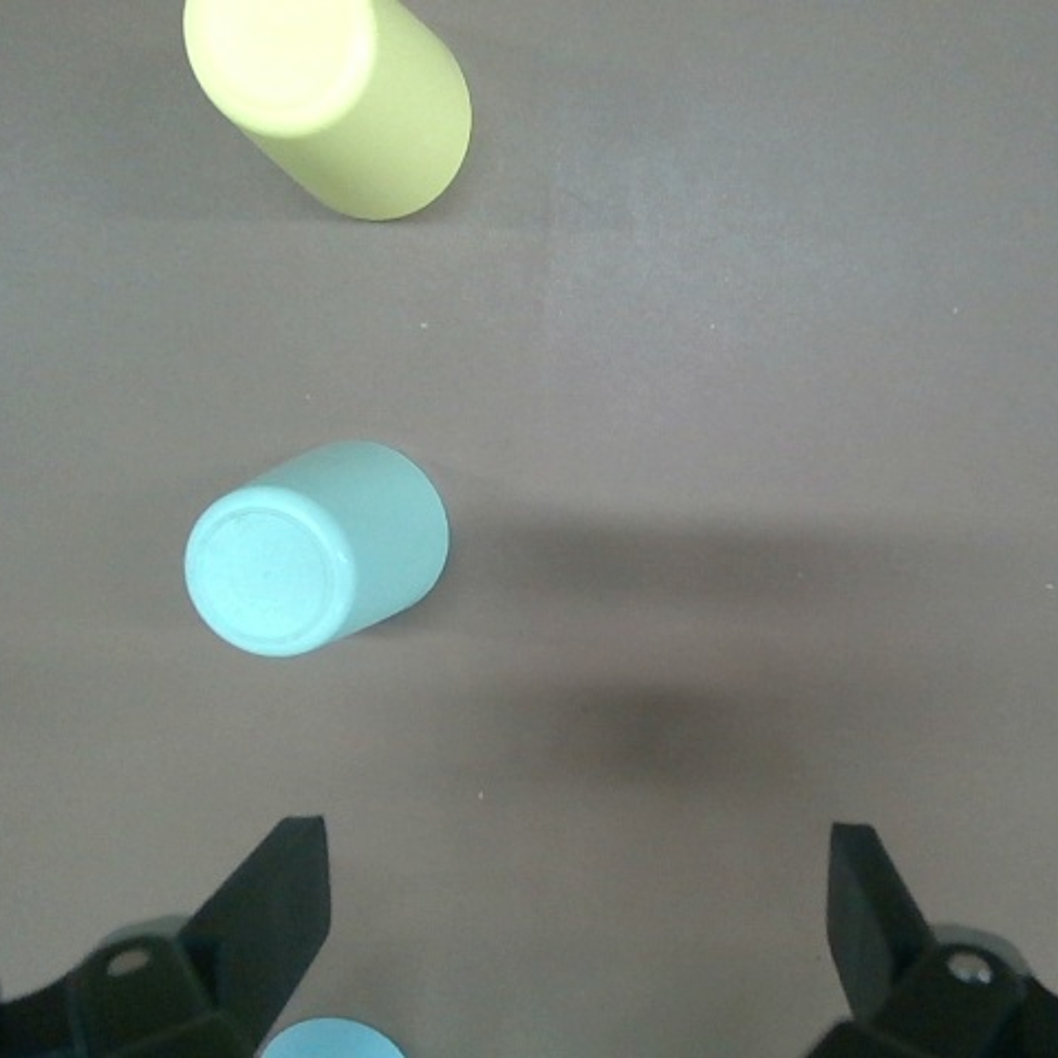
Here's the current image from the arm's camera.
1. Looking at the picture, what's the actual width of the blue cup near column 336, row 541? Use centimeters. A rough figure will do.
roughly 6 cm
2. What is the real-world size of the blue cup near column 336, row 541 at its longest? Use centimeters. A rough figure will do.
roughly 10 cm
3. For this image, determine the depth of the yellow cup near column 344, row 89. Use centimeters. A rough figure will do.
roughly 25 cm
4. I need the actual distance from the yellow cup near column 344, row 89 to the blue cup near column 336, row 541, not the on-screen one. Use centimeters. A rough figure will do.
roughly 13 cm
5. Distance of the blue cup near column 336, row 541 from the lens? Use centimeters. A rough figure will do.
roughly 27 cm
